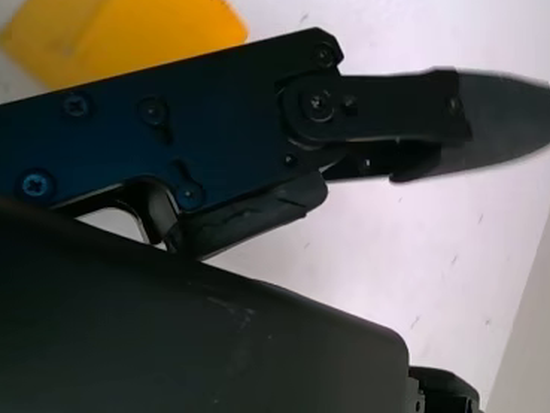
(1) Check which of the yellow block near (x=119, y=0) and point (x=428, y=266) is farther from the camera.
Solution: point (x=428, y=266)
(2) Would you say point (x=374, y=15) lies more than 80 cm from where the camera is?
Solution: no
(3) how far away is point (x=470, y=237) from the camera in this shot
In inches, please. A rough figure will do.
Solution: 20 in
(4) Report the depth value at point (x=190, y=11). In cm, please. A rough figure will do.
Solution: 19 cm
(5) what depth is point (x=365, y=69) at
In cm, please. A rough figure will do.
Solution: 34 cm
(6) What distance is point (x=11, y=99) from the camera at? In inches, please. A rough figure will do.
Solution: 8 in
